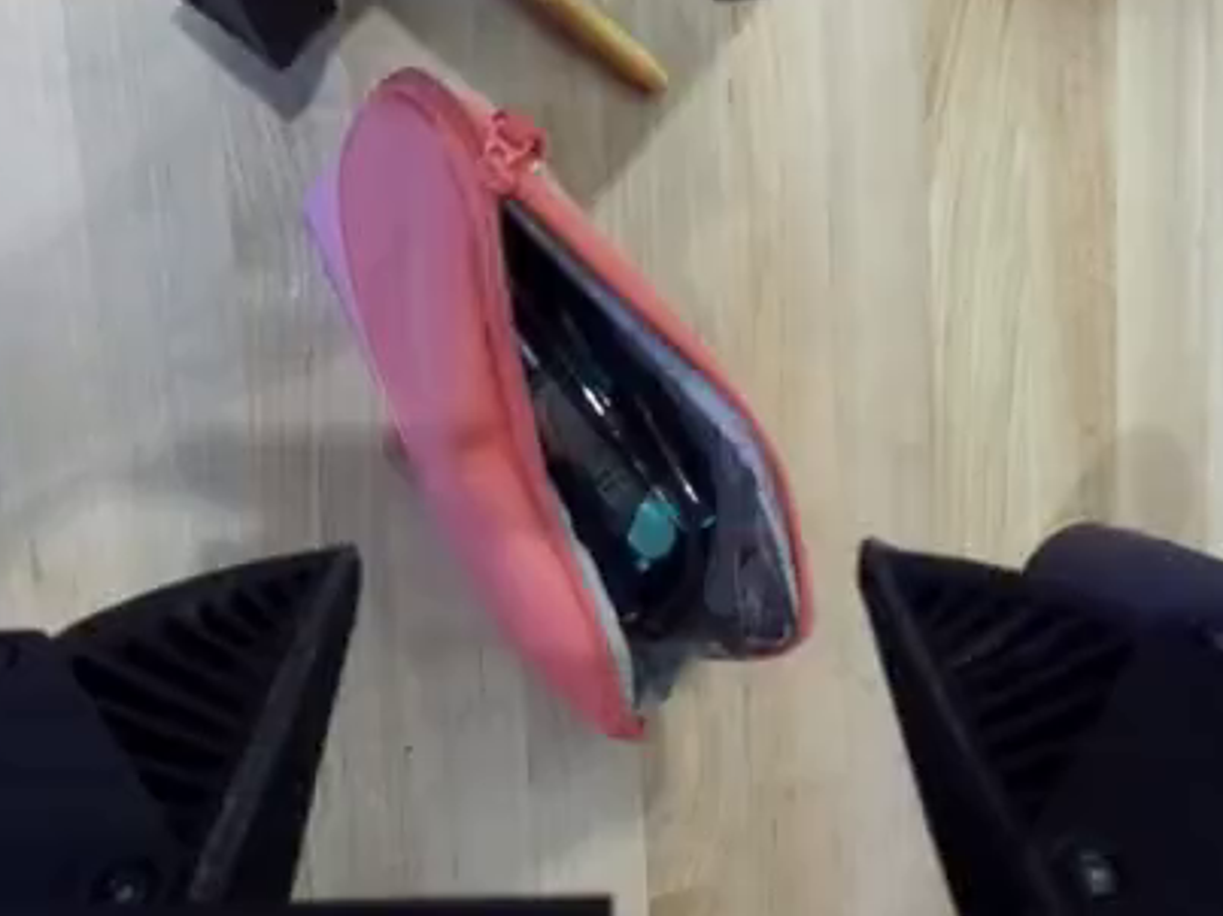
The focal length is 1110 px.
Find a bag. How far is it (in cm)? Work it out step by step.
Location: (593, 462)
Opposite edges: (368, 101), (708, 654)
Size in pixels = sqrt((708 - 368)^2 + (654 - 101)^2) = 649 px
Physical size: about 22.0 cm
Depth = focal length * physical size / size in pixels = 1110 * 22.0 / 649 = 37.6 cm
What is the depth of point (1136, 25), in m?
0.472
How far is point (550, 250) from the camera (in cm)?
33.3
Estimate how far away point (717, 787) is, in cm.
45.7
